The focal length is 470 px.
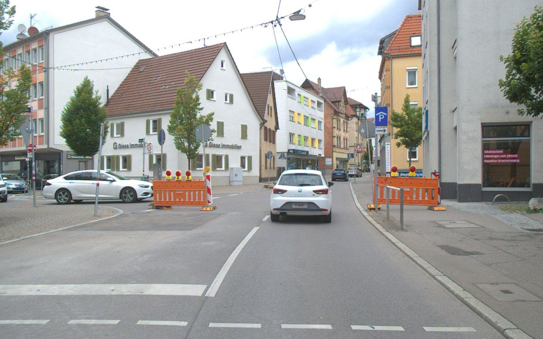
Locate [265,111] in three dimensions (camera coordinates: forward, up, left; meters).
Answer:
(47.17, 5.60, 0.59)

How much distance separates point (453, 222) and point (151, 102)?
28.6m

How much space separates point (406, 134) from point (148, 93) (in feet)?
66.9

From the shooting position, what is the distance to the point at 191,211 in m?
16.9

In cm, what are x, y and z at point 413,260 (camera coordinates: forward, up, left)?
(788, -146, -239)

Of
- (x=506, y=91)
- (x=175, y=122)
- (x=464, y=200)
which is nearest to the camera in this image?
(x=506, y=91)

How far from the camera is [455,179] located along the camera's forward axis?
20684 mm

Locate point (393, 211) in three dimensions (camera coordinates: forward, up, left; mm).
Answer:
(15392, -1320, -3995)

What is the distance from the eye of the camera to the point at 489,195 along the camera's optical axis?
61.6ft

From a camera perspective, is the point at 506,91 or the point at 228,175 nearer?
the point at 506,91

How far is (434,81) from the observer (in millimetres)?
20908

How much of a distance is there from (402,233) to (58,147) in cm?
3297

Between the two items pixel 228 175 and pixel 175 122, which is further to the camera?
pixel 228 175

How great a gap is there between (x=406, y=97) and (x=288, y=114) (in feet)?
105

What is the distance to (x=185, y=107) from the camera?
30.6 meters

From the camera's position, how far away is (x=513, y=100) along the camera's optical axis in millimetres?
15828

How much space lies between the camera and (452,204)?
17758 mm

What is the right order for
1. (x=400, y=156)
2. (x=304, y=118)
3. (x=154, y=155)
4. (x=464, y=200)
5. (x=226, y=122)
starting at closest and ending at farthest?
(x=464, y=200) → (x=154, y=155) → (x=226, y=122) → (x=400, y=156) → (x=304, y=118)

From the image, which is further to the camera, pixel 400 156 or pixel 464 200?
pixel 400 156

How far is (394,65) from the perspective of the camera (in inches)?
1658

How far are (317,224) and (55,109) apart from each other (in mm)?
30684

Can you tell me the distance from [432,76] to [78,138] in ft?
69.5

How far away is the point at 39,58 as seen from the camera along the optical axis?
120 feet
